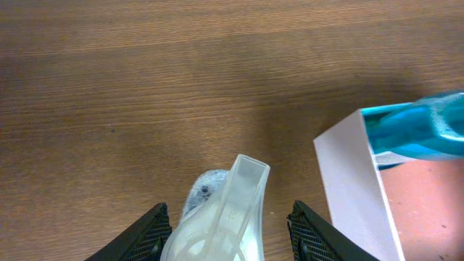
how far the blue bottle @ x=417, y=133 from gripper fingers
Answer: ~11.5 centimetres
